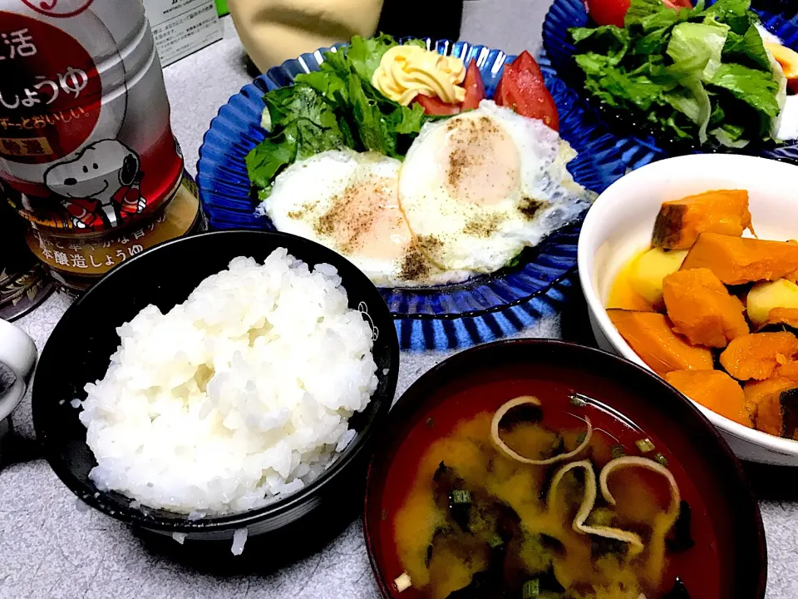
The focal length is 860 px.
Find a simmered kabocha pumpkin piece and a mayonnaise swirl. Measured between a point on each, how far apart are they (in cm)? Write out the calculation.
Simmered kabocha pumpkin piece: at (659, 342), depth: about 31.9 cm
Mayonnaise swirl: at (419, 75), depth: about 43.1 cm
Gap across the image: about 15.5 cm
Depth gap = 43.1 - 31.9 = 11.2 cm
Distance = sqrt(gap across the image^2 + depth gap^2) = sqrt(15.5^2 + 11.2^2) = 19.1 cm
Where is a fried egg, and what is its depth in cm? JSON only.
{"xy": [353, 215], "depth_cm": 39.4}
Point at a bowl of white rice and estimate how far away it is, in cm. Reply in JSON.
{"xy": [219, 386], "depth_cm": 28.3}
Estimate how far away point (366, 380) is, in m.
0.290
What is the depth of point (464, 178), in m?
0.403
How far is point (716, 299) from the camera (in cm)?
31.8
